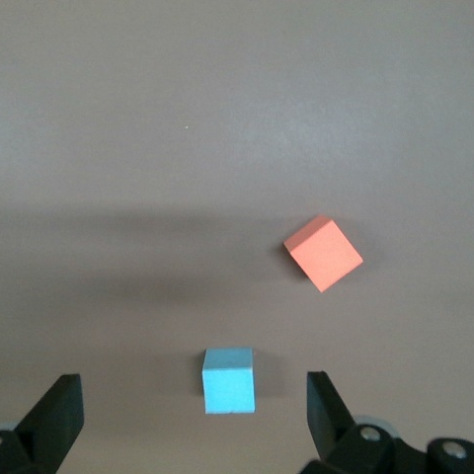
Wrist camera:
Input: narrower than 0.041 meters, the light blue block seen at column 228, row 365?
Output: Nope.
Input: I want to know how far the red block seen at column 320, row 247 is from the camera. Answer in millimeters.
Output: Seen from the camera, the red block seen at column 320, row 247 lies at a depth of 425 millimeters.
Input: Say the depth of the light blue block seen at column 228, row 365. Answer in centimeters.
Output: Measured from the camera, the light blue block seen at column 228, row 365 is 47.4 centimeters away.
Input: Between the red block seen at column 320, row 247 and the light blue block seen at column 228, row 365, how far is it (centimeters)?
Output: The real-world distance between the light blue block seen at column 228, row 365 and the red block seen at column 320, row 247 is approximately 18.6 centimeters.
